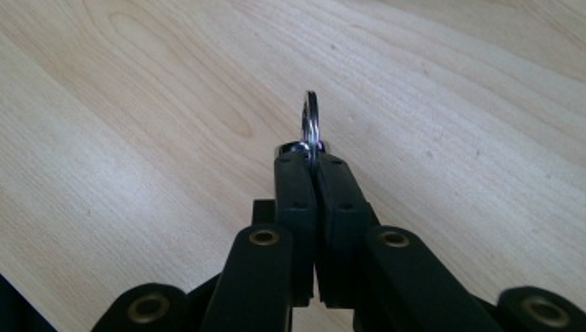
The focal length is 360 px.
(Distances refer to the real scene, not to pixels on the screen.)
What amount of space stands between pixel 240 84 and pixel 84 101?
3.31 inches

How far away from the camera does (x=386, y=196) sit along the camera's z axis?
172 millimetres

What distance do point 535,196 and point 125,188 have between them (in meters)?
0.20

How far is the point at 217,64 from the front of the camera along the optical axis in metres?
0.18

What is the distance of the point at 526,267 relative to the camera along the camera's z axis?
0.542ft

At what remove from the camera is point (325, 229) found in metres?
0.08

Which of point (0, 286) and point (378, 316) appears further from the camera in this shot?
point (0, 286)

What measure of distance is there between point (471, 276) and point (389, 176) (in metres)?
0.06

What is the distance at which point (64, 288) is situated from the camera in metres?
0.17

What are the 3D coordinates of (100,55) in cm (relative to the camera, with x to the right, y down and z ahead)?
(-10.4, -6.0, 18.7)

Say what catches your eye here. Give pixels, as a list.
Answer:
- small metal key ring (309, 120)

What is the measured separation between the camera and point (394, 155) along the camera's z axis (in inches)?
6.86

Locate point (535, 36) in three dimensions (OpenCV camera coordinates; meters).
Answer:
(0.119, -0.063, 0.180)

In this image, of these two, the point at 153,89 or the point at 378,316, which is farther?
the point at 153,89

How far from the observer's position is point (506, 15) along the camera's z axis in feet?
0.60

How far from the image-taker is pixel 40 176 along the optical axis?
0.18m

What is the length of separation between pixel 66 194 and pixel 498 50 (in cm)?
22.9

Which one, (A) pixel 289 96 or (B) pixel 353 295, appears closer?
(B) pixel 353 295
